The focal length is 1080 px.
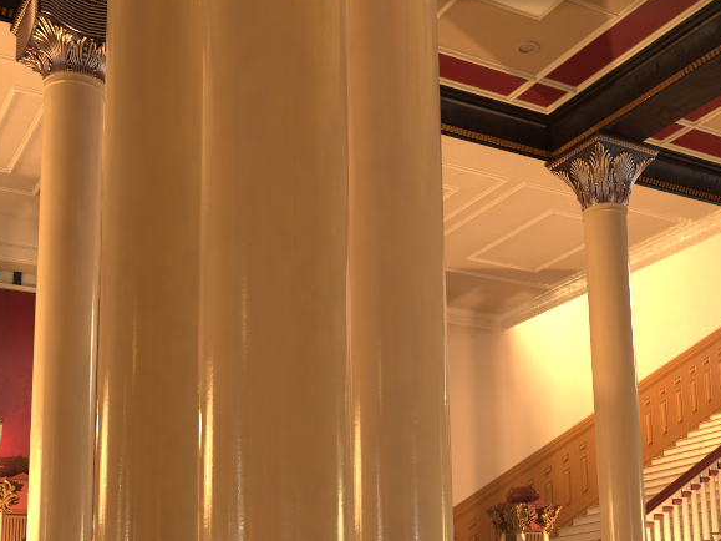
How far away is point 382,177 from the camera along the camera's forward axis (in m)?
3.72

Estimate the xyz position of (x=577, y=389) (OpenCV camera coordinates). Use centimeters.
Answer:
(304, 164, 1489)

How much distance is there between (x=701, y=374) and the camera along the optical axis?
16164 mm

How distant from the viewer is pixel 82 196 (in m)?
6.61

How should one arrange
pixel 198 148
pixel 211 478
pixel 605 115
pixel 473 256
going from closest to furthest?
pixel 211 478, pixel 198 148, pixel 605 115, pixel 473 256

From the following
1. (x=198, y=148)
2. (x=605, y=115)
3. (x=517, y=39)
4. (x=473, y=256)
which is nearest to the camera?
(x=198, y=148)

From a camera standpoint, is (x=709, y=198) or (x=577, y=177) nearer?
(x=577, y=177)

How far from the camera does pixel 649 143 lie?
29.4 feet

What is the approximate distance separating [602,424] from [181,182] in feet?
18.7

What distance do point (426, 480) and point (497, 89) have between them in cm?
580

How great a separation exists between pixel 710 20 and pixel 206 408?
6386mm

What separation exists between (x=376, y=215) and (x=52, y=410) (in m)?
3.17

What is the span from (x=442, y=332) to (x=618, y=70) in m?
5.38

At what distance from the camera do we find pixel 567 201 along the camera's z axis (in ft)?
36.3

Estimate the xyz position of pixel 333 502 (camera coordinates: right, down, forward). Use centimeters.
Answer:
(-5, 50, 229)

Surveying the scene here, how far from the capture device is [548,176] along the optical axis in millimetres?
10518

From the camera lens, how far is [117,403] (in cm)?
307

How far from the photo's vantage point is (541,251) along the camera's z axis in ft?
40.5

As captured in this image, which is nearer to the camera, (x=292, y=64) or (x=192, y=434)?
(x=292, y=64)

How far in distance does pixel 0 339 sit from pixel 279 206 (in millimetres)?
9275

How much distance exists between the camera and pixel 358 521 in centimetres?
339

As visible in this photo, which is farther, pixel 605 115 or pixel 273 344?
pixel 605 115

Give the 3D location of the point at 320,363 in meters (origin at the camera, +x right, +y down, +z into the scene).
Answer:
(-0.08, 0.20, 2.37)
